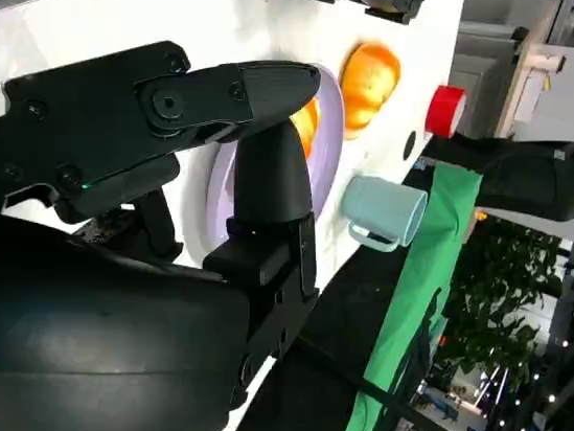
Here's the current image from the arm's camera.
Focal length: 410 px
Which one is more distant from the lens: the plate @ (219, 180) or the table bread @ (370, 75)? table bread
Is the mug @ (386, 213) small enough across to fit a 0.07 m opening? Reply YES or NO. NO
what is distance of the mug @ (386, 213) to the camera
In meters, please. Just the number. 0.53
